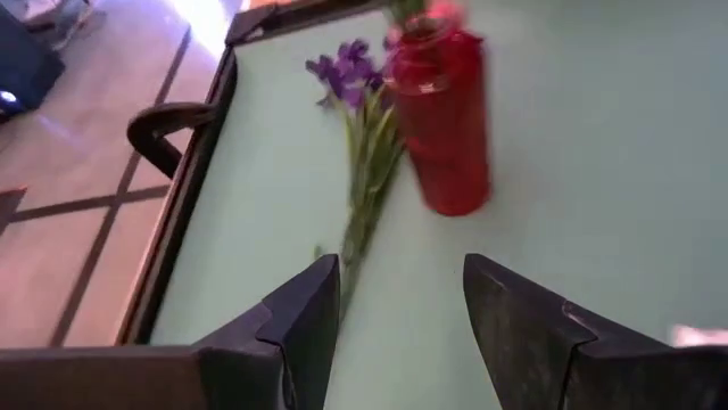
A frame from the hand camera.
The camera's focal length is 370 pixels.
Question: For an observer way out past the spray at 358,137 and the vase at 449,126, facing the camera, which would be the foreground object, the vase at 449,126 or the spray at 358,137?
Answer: the spray

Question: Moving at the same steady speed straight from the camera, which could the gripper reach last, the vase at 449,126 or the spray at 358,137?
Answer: the spray

